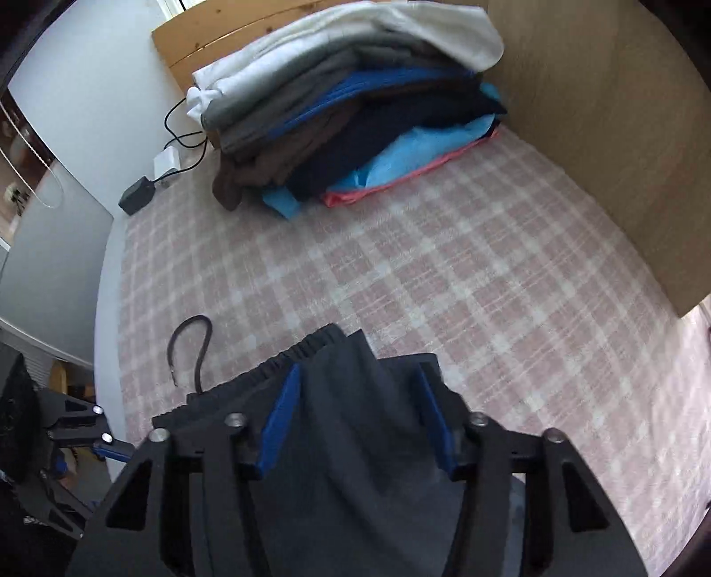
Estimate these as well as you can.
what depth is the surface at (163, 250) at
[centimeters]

Estimated at 27.0 cm.

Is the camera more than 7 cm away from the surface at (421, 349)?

yes

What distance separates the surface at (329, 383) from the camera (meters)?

Close to 0.143 m.

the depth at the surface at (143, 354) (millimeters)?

I'd say 207 mm.

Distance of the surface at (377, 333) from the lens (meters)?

0.172 m or so.

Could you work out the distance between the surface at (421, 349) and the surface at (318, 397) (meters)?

I'd say 0.068 m.

